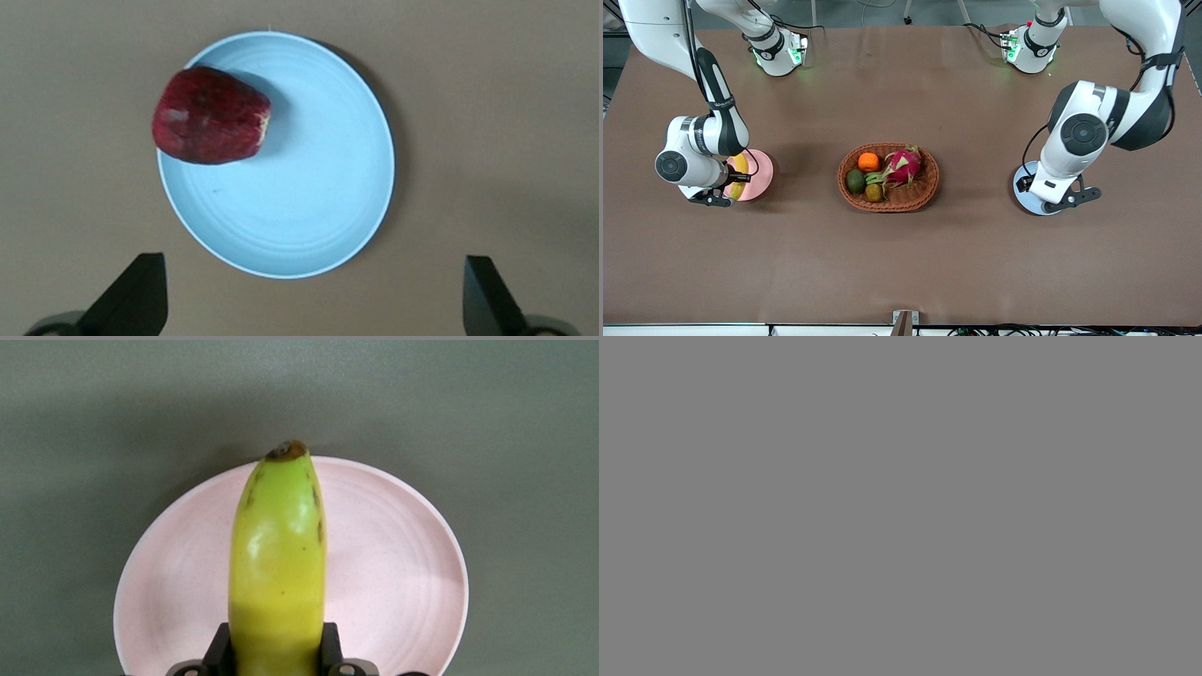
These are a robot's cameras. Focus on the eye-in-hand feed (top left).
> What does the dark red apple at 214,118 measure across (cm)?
Approximately 8.1 cm.
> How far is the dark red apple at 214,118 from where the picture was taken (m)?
Approximately 0.363 m.
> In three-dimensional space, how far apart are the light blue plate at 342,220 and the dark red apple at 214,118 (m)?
Approximately 0.131 m.
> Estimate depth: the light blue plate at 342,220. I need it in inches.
Approximately 15.9 in.
